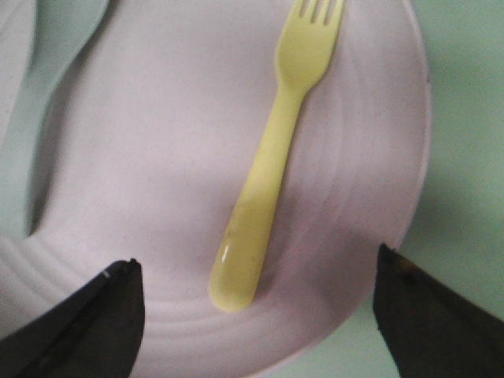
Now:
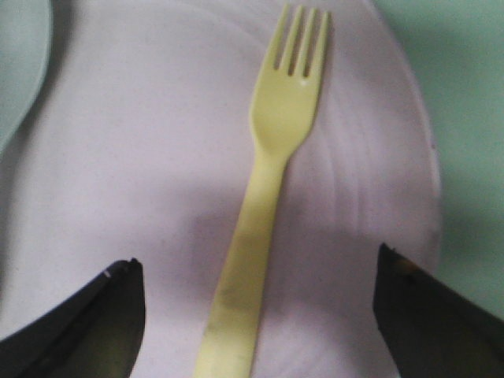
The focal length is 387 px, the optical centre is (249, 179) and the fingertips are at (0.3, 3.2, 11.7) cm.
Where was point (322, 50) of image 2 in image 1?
[342, 3]
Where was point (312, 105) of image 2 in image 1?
[329, 50]
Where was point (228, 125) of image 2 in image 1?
[256, 64]
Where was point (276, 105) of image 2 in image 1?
[298, 46]
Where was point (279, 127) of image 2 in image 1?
[299, 65]
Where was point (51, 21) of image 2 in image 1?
out of view
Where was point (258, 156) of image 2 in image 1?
[280, 89]
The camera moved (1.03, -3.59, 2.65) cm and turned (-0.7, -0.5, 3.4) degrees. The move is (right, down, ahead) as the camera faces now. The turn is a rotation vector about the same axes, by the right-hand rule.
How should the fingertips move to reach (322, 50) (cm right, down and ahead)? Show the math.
Match in image 1: (342, 3)
Lens distortion: small
Corrected for the turn = (342, 3) rotated by (0.7, 0.5, -3.4) degrees = (335, -8)
Parallax in y = -8 - 50 = -58 px
Pixels from centre = -8 - 179 = -187 px
Depth = (focal length * move down - pixels from centre * move ahead) / parallax = (387 * (-3.59) - (-187) * 2.65) / (-58) = (-1389.33 - (-495.55)) / (-58) = -893.78 / (-58) = 15.4 cm
Right of the camera = (x - centre x) * depth / focal length = (322 - 249) * 15.4 / 387 = 2.9 cm
Down from the camera = (y - centre y) * depth / focal length = (50 - 179) * 15.4 / 387 = -5.1 cm
From the fingertips = (right, down, depth) - fingertips = (2.9, -5.1, 15.4) - (0.3, 3.2, 11.7) = (2.6, -8.3, 3.7) cm
Between the fingers? no
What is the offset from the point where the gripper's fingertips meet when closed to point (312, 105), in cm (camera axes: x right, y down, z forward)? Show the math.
Match in image 1: (329, 50)
Lens distortion: small
Corrected for the turn = (329, 50) rotated by (0.7, 0.5, -3.4) degrees = (325, 40)
Parallax in y = 40 - 105 = -65 px
Pixels from centre = 40 - 179 = -139 px
Depth = (focal length * move down - pixels from centre * move ahead) / parallax = (387 * (-3.59) - (-139) * 2.65) / (-65) = (-1389.33 - (-368.35)) / (-65) = -1020.98 / (-65) = 15.7 cm
Right of the camera = (x - centre x) * depth / focal length = (312 - 249) * 15.7 / 387 = 2.6 cm
Down from the camera = (y - centre y) * depth / focal length = (105 - 179) * 15.7 / 387 = -3.0 cm
From the fingertips = (right, down, depth) - fingertips = (2.6, -3.0, 15.7) - (0.3, 3.2, 11.7) = (2.3, -6.2, 4.0) cm
Between the fingers? no
